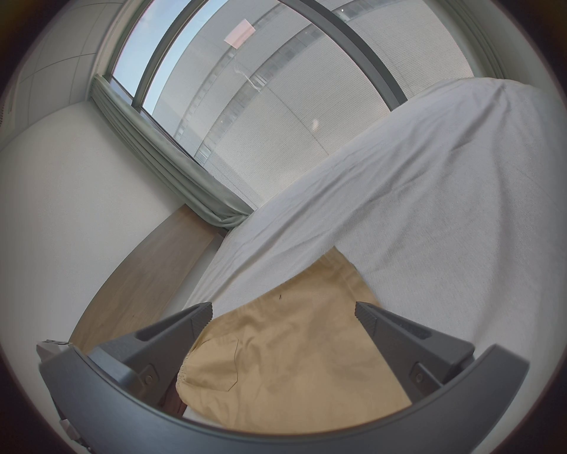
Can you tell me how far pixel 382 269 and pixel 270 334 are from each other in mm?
201

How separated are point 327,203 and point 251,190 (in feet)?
3.061

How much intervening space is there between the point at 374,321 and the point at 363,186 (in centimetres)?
35.1

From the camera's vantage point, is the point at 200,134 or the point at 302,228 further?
the point at 200,134

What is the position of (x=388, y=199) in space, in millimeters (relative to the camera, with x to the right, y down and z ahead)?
(201, -52, 253)

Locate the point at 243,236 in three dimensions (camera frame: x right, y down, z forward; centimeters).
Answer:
(-23.0, 5.1, 88.2)

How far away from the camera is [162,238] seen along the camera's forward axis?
3.026 feet

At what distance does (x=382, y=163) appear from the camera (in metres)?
0.349

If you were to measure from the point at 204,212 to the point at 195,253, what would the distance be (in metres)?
0.335

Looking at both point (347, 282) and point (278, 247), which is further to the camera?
point (278, 247)

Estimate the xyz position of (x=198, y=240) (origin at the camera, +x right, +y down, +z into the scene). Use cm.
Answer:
(-67.6, 10.5, 112.3)

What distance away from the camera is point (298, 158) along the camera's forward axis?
3.358 ft

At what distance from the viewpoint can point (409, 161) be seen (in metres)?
0.269

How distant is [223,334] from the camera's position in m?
0.284

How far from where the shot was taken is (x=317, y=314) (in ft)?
0.622

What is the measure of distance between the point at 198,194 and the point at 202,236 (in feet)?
1.095

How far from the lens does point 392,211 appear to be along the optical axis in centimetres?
22.9

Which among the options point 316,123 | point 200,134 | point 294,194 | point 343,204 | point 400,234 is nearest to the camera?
point 400,234

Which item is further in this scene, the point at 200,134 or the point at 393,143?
the point at 200,134

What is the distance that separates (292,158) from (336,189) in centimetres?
70.0

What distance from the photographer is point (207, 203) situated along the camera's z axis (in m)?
1.152

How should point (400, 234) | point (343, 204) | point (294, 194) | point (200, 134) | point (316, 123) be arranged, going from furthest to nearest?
1. point (200, 134)
2. point (316, 123)
3. point (294, 194)
4. point (343, 204)
5. point (400, 234)

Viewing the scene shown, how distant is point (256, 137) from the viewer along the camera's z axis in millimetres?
989
